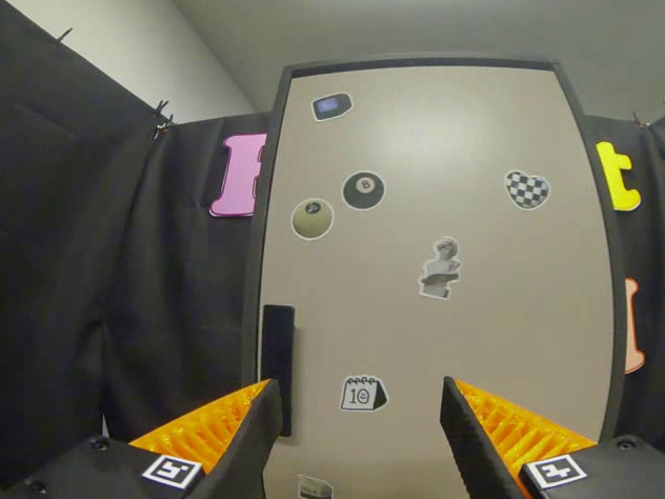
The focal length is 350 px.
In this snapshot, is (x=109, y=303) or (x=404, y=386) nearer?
(x=404, y=386)

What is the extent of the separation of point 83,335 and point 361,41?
2.418 meters

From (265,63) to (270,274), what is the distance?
2456mm

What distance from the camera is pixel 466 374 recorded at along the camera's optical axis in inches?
10.18

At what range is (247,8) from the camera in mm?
1584

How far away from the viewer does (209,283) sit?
2.727 ft

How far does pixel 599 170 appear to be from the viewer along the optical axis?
0.258 meters

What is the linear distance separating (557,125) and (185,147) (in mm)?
1120

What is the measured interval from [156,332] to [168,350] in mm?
68

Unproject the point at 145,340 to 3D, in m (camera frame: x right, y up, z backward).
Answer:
(-0.545, -0.296, -0.828)

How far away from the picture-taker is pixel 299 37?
1.871 m

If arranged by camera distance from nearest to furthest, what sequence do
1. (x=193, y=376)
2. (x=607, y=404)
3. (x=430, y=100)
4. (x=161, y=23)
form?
(x=607, y=404) < (x=430, y=100) < (x=193, y=376) < (x=161, y=23)

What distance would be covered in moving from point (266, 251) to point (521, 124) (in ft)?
1.037

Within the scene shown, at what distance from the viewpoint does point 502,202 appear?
287mm

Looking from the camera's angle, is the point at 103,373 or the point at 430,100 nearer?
the point at 430,100

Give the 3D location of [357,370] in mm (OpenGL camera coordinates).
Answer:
(21, -125, -286)

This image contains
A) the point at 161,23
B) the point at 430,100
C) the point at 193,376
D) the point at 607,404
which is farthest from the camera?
the point at 161,23

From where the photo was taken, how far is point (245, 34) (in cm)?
181.3

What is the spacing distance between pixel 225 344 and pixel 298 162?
2.070 feet

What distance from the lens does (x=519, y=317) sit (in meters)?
0.256

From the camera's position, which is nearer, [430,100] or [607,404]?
[607,404]

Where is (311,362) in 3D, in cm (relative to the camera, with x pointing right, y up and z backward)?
(-2.1, -12.1, -29.8)

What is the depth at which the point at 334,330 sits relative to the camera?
30.2cm
